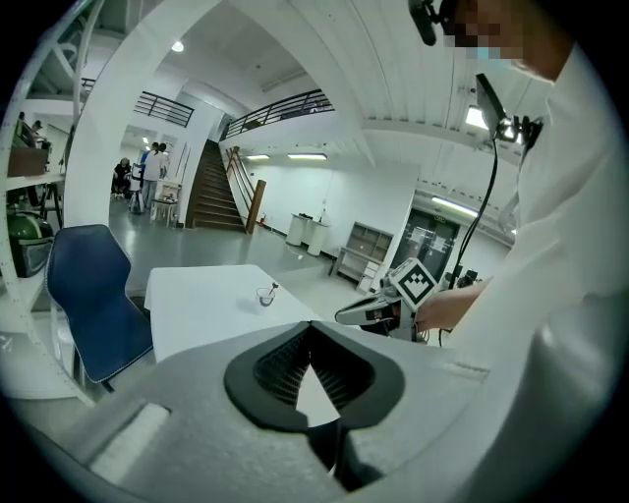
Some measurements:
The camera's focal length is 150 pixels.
How far into the scene is the cup at (265,295), counting from the camera? (in m) Reply in plain English. About 0.58 m.
Is pixel (377,189) at less than 5.8 m from the camera? Return a boolean. true
Pixel (428,305) is how far from the camera? (in m) Reply in plain English. I'd estimate 0.21 m.
Figure out whether pixel (360,211) or pixel (291,161) is nearer the camera. Reply in plain English. Pixel (360,211).
What is the distance between the camera and pixel (269,266)? (in m) Reply in plain English. Close to 2.16 m.
